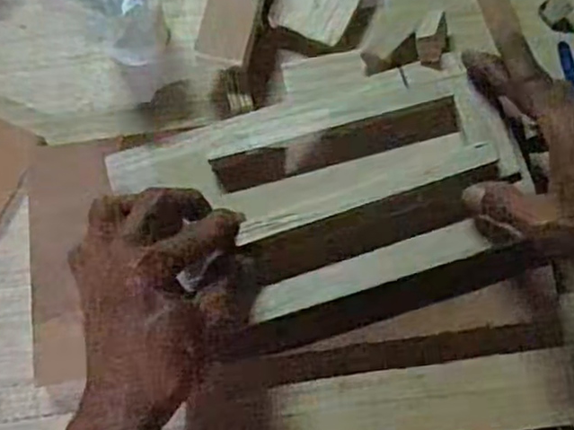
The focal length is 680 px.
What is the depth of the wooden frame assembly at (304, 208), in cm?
43.1
